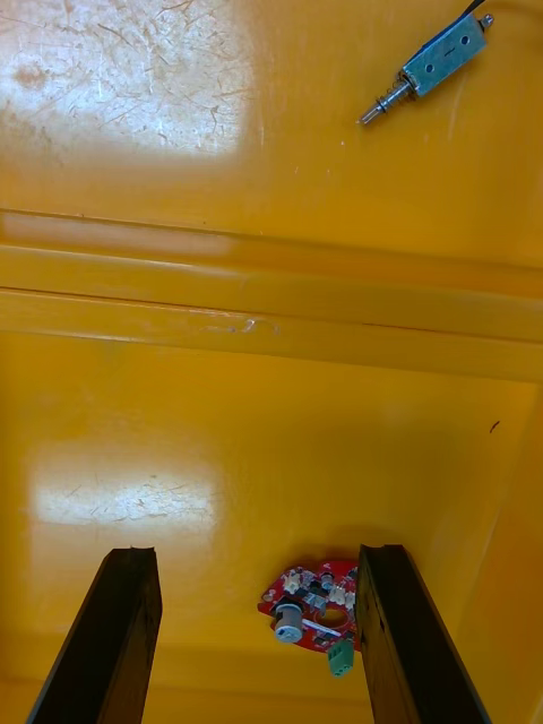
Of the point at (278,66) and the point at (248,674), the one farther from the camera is the point at (248,674).
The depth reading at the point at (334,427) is 23.7 cm.
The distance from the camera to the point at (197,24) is 17.9 cm.
